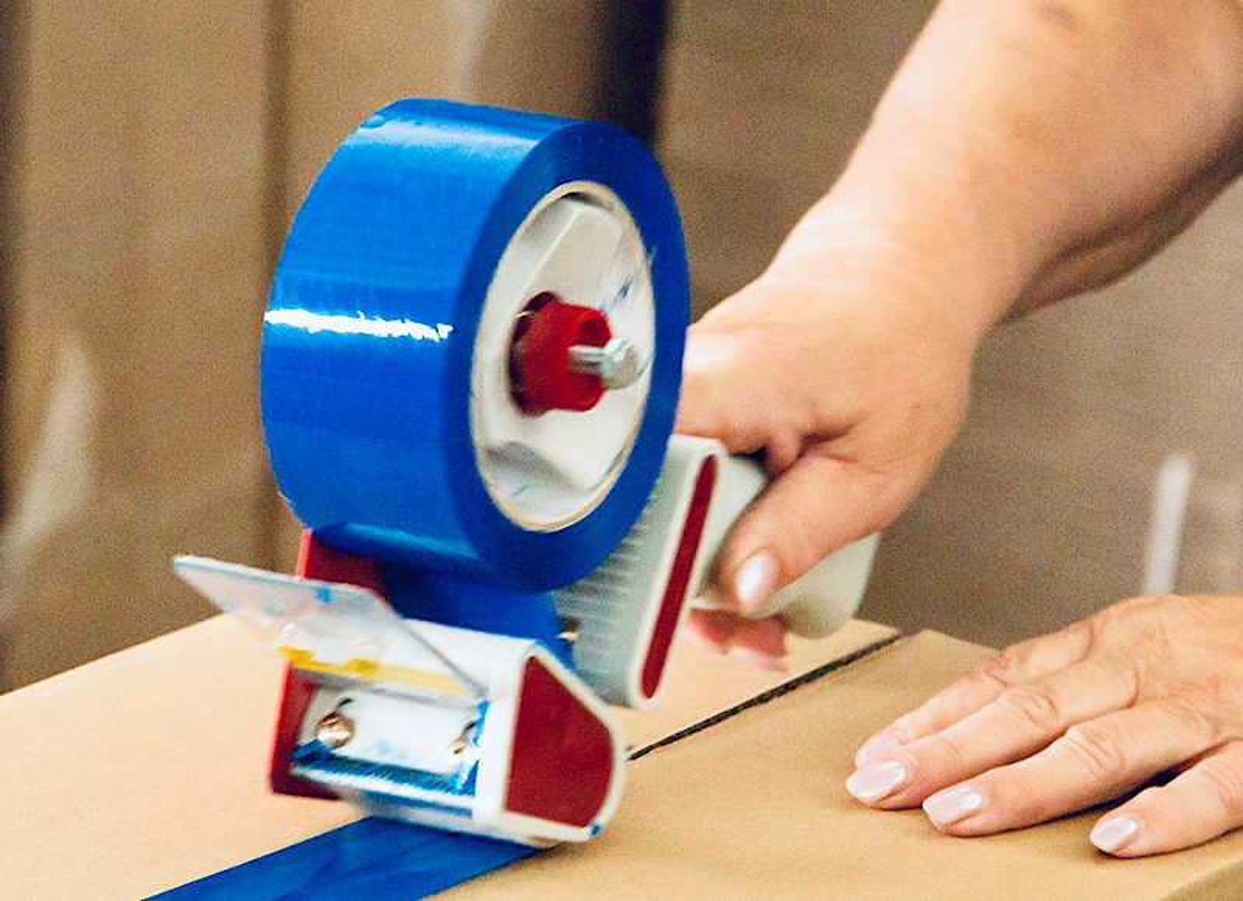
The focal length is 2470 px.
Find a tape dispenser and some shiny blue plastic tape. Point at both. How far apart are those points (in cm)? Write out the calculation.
Tape dispenser: pixel (485, 473), depth ~ 65.2 cm
Shiny blue plastic tape: pixel (424, 323), depth ~ 62.4 cm
Difference across the image ~ 4.0 cm
Depth difference = 65.2 - 62.4 = 2.8 cm
Distance = sqrt(difference across the image**2 + depth difference**2) = sqrt(4.0**2 + 2.8**2) = 4.9 cm
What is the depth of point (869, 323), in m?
0.856
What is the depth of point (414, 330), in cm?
62.5
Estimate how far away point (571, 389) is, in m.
0.662
